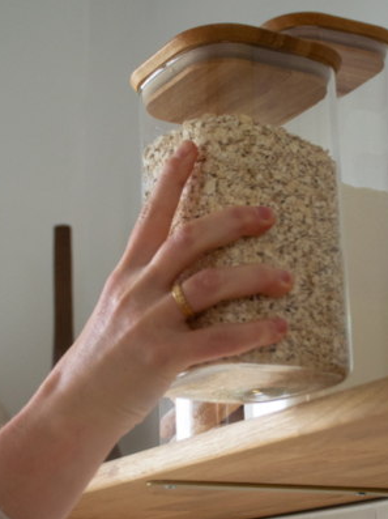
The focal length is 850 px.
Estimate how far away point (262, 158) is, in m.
0.52
